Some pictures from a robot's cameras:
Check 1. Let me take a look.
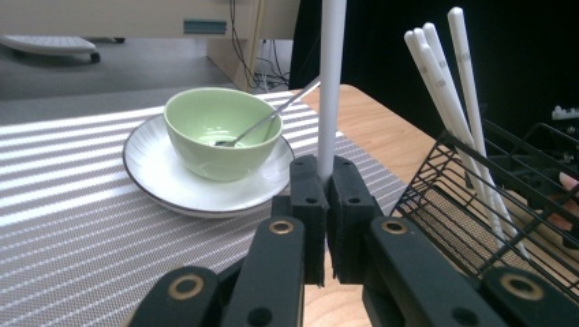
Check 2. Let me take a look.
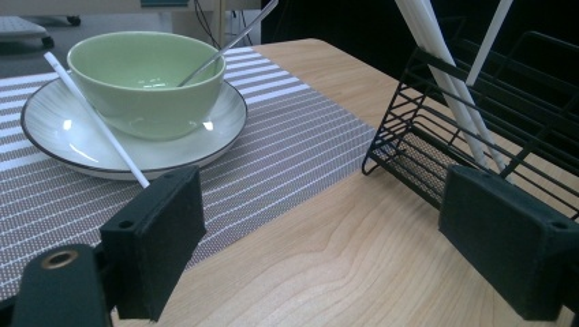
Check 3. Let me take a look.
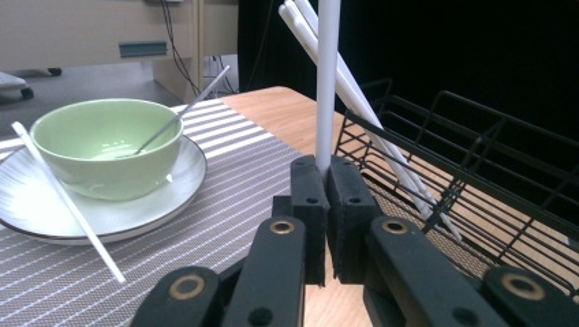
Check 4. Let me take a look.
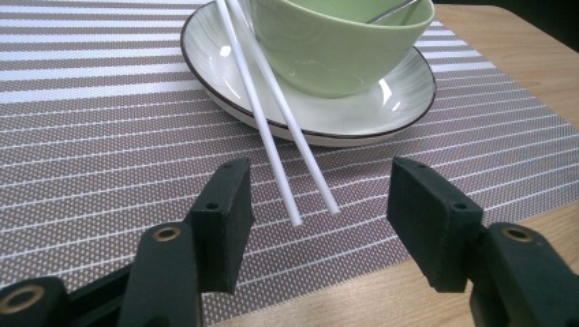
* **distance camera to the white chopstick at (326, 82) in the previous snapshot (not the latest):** 0.09 meters
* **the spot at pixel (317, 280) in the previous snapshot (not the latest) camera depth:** 0.08 meters
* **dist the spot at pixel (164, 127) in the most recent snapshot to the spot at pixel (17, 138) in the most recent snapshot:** 0.07 meters
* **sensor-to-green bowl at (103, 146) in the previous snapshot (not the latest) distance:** 0.31 meters
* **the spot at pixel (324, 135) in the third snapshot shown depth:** 0.10 meters
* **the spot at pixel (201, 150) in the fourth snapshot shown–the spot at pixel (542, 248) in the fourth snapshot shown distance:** 0.16 meters
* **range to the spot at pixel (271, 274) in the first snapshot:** 0.06 meters
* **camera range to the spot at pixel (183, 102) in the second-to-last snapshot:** 1.77 meters
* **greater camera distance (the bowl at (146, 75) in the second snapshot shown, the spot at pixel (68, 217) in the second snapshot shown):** the bowl at (146, 75) in the second snapshot shown
